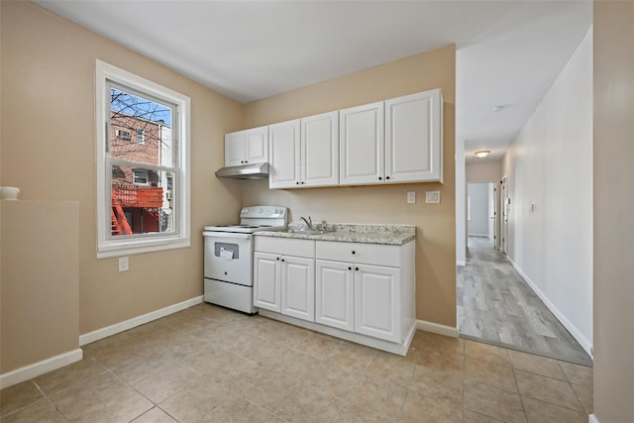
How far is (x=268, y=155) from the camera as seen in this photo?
10.3 feet

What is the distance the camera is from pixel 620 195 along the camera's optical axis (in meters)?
1.14

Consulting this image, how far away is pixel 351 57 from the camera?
2639mm

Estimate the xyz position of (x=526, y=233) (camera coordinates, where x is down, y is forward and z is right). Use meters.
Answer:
(0.36, 4.28, 3.44)

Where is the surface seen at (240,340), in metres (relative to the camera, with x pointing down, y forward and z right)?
(1.14, 2.30, -0.68)

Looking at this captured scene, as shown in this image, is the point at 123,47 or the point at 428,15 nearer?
the point at 428,15

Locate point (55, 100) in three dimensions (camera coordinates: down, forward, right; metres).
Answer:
(-0.87, 2.04, -2.05)

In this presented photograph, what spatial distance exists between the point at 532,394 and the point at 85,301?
3.39 m

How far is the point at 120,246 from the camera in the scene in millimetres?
2430

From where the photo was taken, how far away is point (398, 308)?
2035 millimetres

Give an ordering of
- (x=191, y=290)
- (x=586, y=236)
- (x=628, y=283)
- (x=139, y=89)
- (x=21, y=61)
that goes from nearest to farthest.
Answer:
(x=628, y=283) → (x=21, y=61) → (x=586, y=236) → (x=139, y=89) → (x=191, y=290)

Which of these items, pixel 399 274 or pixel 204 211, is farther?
pixel 204 211

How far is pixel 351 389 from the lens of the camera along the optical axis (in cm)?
167

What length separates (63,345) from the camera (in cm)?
190

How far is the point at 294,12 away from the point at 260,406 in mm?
2753

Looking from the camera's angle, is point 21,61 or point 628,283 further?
point 21,61

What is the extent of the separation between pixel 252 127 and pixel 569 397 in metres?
4.00

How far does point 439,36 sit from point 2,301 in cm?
379

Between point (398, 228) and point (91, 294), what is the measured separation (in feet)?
9.37

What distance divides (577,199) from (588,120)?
0.70m

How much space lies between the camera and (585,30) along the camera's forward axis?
7.22 ft

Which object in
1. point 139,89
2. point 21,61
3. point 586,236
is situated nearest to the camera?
point 21,61

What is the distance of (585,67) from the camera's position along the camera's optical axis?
2.26 metres
